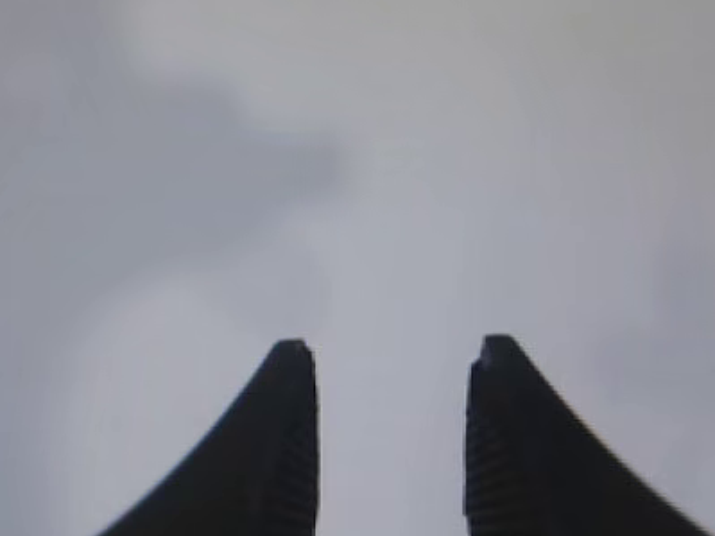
(1) Depth estimate for the surface at <359, 391>, please.
Solution: 342 mm
(2) How far does the surface at <370, 314> lie from the point of view of this shot?
Solution: 347 mm
(3) Could you estimate how far the surface at <568, 384> is from the camera?
Solution: 364 mm
(4) For this image, determine the depth of the surface at <273, 436>.
Solution: 92 mm
(5) What is the distance between the camera and the surface at <314, 137>?
Solution: 349 mm
(6) How far is the surface at <162, 248> from me, looking through this camera?
Solution: 330 mm
(7) Quick one: depth of the surface at <529, 472>?
Solution: 85 mm
